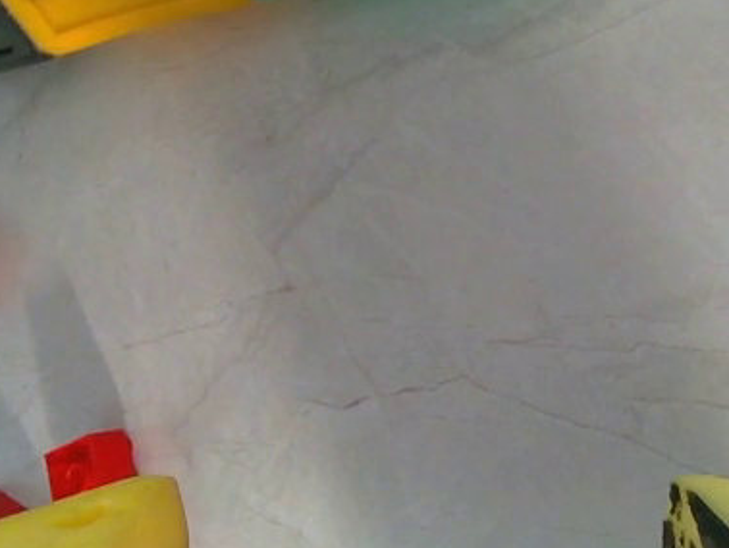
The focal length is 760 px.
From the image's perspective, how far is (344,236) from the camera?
0.968ft

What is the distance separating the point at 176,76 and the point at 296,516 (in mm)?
201

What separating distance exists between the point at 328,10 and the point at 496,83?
8.4 cm

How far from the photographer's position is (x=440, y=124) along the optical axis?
10.83 inches

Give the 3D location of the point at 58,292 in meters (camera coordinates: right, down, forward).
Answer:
(-0.151, 0.009, 0.386)

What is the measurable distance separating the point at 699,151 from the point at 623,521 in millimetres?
117

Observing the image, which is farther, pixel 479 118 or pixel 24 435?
pixel 24 435

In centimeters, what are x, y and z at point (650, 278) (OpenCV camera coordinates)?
(9.0, 0.1, 23.2)

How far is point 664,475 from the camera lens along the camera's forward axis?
8.97 inches

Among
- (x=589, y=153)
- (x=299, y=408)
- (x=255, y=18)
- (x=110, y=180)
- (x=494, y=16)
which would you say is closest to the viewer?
(x=589, y=153)

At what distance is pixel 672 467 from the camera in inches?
8.92

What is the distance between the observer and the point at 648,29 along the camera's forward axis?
0.235 meters

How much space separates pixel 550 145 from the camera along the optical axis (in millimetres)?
252

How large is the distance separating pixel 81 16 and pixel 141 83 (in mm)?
42

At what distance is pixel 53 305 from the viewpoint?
1.270ft

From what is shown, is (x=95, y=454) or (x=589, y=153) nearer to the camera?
(x=589, y=153)

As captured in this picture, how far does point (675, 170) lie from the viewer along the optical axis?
0.229 meters

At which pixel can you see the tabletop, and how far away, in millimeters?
(614, 209), 239 millimeters
